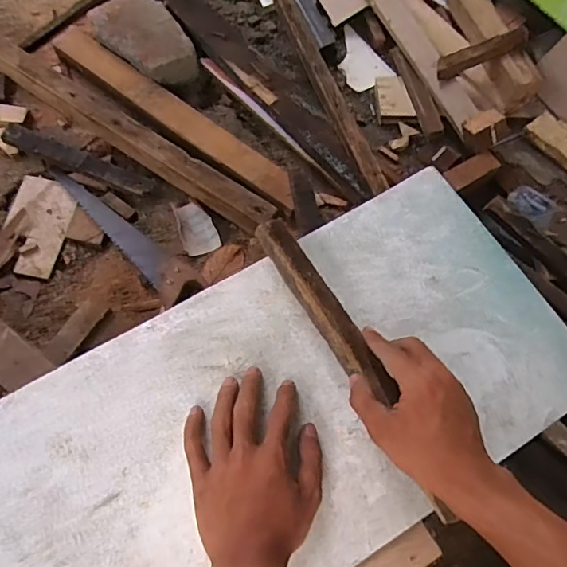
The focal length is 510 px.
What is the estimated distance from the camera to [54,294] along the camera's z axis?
810 millimetres

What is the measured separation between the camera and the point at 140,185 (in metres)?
0.878

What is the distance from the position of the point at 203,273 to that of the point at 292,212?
6.88 inches

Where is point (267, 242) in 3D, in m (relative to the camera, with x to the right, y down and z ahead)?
(-0.015, -0.040, 0.501)

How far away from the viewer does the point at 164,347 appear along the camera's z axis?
1.612ft

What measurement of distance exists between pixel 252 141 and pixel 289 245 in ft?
1.622

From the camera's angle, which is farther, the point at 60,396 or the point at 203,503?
the point at 60,396

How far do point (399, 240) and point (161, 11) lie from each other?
69.8cm

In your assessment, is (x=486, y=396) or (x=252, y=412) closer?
(x=252, y=412)

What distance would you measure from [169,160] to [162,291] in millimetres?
225

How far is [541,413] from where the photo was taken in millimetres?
482

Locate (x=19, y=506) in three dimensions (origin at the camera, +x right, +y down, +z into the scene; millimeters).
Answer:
(-224, 189, 437)

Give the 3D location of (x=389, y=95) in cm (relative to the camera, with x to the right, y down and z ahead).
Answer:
(19.7, -35.0, 95.9)

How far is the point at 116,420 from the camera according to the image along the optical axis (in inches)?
18.33

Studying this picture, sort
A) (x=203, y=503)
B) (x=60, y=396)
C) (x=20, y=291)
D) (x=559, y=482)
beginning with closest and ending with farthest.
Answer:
(x=203, y=503) < (x=60, y=396) < (x=559, y=482) < (x=20, y=291)

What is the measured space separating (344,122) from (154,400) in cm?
56.8

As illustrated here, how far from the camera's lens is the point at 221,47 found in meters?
0.931

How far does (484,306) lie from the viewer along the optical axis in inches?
20.37

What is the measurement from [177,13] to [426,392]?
2.826 ft

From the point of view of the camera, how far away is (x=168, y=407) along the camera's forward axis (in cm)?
46.9

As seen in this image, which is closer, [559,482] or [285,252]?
[285,252]

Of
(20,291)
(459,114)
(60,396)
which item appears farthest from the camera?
(459,114)

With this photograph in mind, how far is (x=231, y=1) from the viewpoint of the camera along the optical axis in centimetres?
109.1
